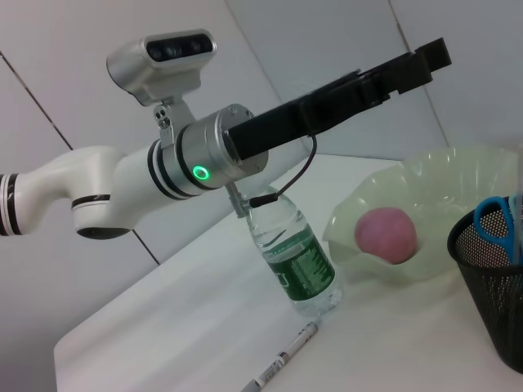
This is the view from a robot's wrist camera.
In 'from the camera, the scissors is on the ___ of the bottle seen at x=288, y=244', which option is incorrect, left or right? -> left
Hit the scissors from its right side, as seen in the image: would it move toward the picture's middle? -> yes
